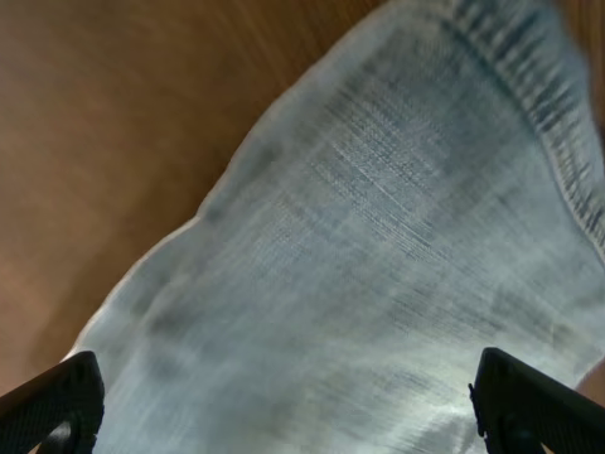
* **range delta pixel (532,144) minus pixel (73,431) (centimetres):** 10
* **more distant: pixel (435,27) or pixel (545,109):** pixel (545,109)
* **deeper of pixel (301,269) and pixel (434,314):** pixel (434,314)
